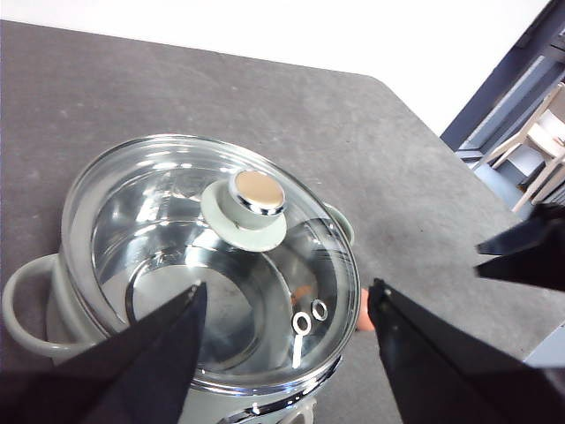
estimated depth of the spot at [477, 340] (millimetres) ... 79
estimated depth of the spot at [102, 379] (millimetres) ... 60
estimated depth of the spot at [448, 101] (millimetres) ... 1466
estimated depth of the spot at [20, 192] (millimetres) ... 428
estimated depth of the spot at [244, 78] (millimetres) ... 827
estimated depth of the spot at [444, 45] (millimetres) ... 1207
